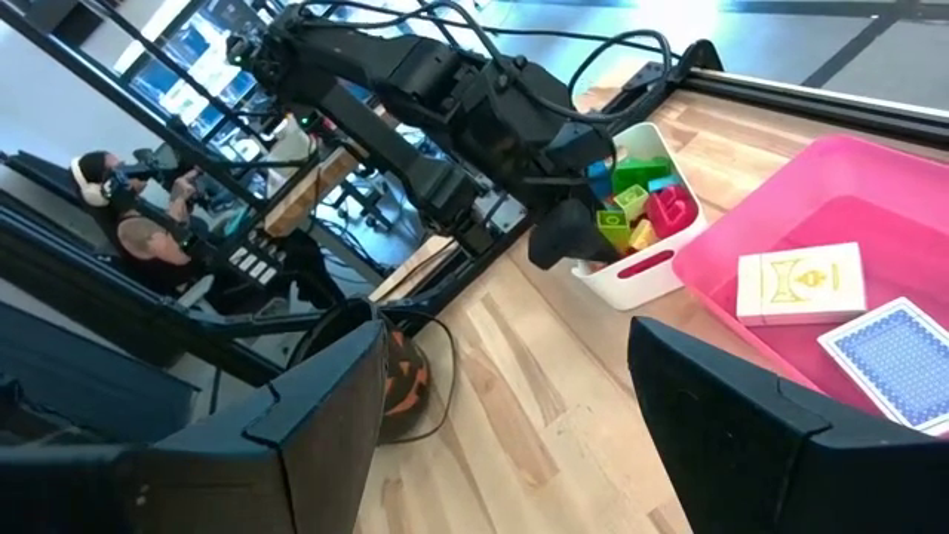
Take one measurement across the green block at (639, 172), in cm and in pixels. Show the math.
Physical size ≈ 6.7 cm
Endpoints: (612, 178), (671, 166)
Apparent size = √((671 - 612)² + (178 - 166)²) = 60 px
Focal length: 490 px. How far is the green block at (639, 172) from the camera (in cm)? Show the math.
Distance from the camera = focal length × physical size / apparent size = 490 × 6.7 / 60 = 54.7 cm
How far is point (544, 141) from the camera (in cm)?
38.7
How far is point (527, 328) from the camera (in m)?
0.61
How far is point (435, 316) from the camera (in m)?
0.74
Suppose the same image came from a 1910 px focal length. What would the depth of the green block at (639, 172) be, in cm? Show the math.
Distance from the camera = focal length × physical size / apparent size = 1910 × 6.7 / 60 = 213.3 cm
